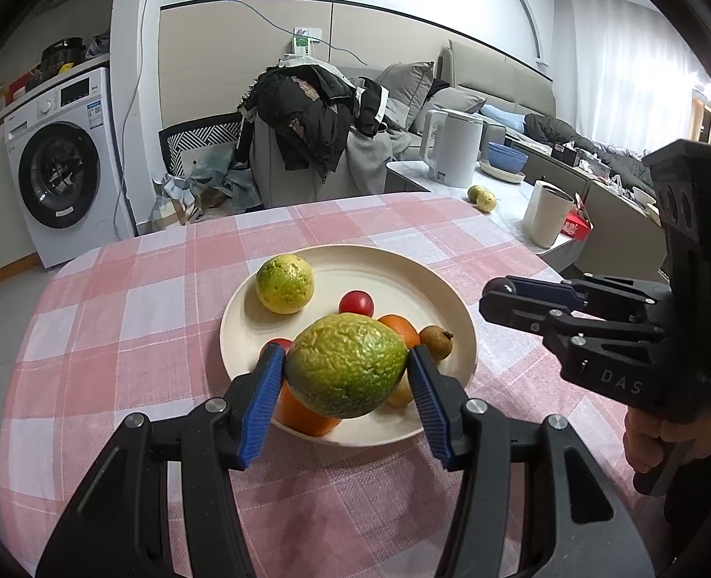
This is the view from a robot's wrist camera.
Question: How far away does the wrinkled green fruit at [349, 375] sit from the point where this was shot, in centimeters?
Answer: 10.2 cm.

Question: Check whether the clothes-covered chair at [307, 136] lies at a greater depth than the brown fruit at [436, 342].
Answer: Yep.

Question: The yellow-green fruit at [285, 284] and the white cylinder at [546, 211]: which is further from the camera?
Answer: The white cylinder.

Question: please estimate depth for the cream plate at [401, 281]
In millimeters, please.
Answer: 281 mm.

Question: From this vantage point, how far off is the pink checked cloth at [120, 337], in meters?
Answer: 0.201 m.

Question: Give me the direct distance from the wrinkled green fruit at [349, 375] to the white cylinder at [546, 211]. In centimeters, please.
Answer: 62.4 cm.

